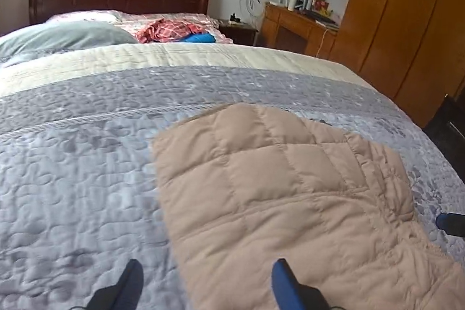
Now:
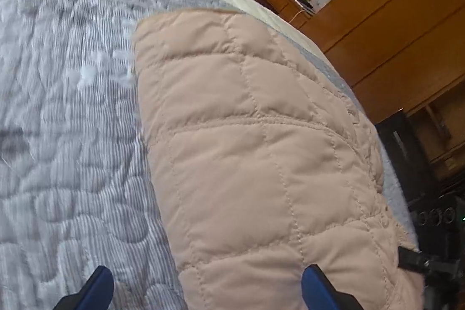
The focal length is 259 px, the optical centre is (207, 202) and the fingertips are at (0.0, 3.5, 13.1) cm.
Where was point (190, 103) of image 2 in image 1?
[189, 215]
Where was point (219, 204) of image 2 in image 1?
[214, 288]
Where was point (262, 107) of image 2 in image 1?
[244, 201]
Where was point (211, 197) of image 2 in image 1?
[207, 285]
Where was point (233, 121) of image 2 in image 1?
[221, 221]
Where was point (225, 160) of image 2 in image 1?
[216, 255]
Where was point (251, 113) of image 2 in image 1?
[235, 210]
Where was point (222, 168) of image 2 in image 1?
[213, 262]
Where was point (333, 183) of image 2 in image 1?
[316, 248]
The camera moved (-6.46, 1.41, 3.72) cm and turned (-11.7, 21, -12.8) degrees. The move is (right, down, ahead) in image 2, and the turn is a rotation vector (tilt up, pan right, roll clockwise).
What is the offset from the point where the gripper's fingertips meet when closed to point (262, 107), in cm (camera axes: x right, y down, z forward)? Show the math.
Match in image 1: (244, 201)
Lens distortion: small
Without the rotation = (244, 201) rotated by (11.7, -21, 12.8) degrees = (154, 144)
Parallax in x = 154 - 262 = -108 px
Pixels from centre = 154 - 207 = -53 px
Depth = (focal length × move right - pixels from centre × move ahead) / parallax = (259 × (-6.46) - (-53) × 3.72) / (-108) = (-1673.14 - (-197.16)) / (-108) = -1475.98 / (-108) = 13.7 cm
Right of the camera ≈ 3.1 cm
Down from the camera ≈ -5.4 cm
Offset = (right, down, depth) - fingertips = (3.1, -5.4, 13.7) - (0.0, 3.5, 13.1) = (3.1, -8.9, 0.6) cm
Between the fingers? no
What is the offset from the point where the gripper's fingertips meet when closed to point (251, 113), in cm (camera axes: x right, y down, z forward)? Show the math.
Match in image 1: (235, 210)
Lens distortion: small
Without the rotation = (235, 210) rotated by (11.7, -21, 12.8) degrees = (142, 151)
Parallax in x = 142 - 251 = -109 px
Pixels from centre = 142 - 207 = -65 px
Depth = (focal length × move right - pixels from centre × move ahead) / parallax = (259 × (-6.46) - (-65) × 3.72) / (-109) = (-1673.14 - (-241.8)) / (-109) = -1431.34 / (-109) = 13.1 cm
Right of the camera ≈ 2.4 cm
Down from the camera ≈ -4.8 cm
Offset = (right, down, depth) - fingertips = (2.4, -4.8, 13.1) - (0.0, 3.5, 13.1) = (2.4, -8.3, 0.0) cm
Between the fingers? no
